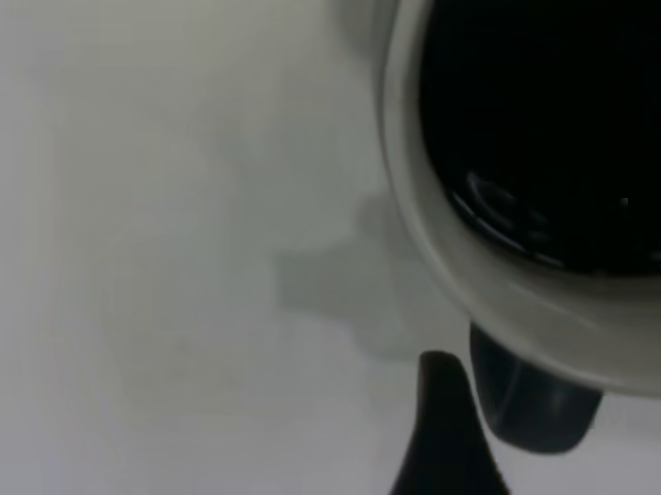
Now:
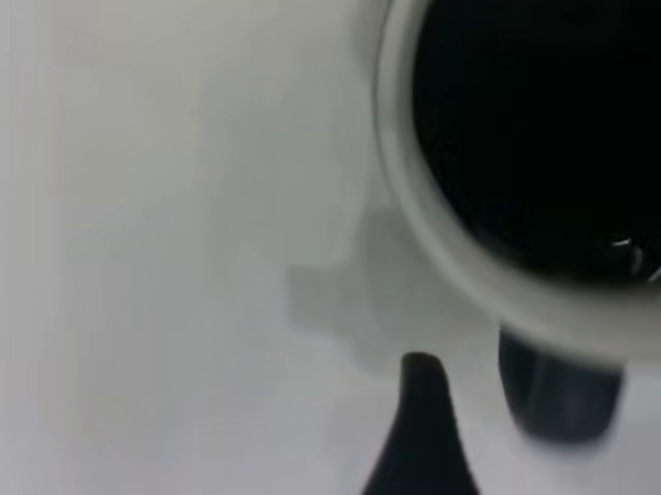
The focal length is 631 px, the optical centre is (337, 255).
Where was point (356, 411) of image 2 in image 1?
out of view
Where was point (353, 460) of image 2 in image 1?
out of view
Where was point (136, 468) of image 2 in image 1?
out of view
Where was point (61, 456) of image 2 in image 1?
out of view
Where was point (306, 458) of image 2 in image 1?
out of view
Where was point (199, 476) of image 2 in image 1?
out of view
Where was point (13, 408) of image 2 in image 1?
out of view
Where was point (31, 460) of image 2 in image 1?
out of view
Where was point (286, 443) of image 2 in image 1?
out of view
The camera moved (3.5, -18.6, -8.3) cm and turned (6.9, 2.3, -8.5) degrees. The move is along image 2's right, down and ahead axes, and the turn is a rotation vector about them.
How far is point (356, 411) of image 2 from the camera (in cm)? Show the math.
Same point in image 1: out of view, so can't triangulate
Depth by eye ≈ 24.0 cm
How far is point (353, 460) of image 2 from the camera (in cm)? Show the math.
Same point in image 1: out of view, so can't triangulate
Depth by eye ≈ 24.7 cm
